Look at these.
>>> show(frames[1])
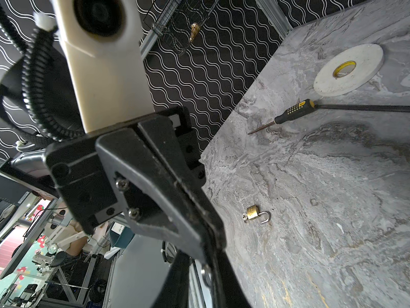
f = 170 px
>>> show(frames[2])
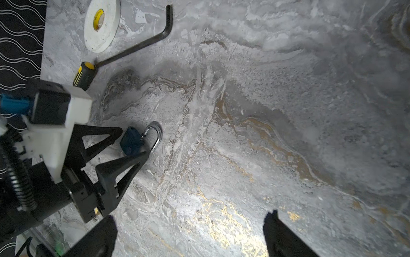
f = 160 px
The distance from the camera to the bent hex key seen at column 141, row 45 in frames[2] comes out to 10.6 inches.
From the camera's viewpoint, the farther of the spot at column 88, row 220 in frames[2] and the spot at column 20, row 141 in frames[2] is the spot at column 88, row 220 in frames[2].
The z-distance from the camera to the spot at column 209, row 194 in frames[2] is 7.9 inches.
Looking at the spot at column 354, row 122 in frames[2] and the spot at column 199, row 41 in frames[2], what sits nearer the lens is the spot at column 354, row 122 in frames[2].
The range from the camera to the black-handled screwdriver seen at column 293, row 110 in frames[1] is 16.1 inches.
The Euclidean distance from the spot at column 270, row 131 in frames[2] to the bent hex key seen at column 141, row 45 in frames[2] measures 9.4 inches.
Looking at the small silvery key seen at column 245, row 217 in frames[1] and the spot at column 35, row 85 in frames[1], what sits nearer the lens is the spot at column 35, row 85 in frames[1].
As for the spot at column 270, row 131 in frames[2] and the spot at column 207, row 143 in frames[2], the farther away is the spot at column 207, row 143 in frames[2].
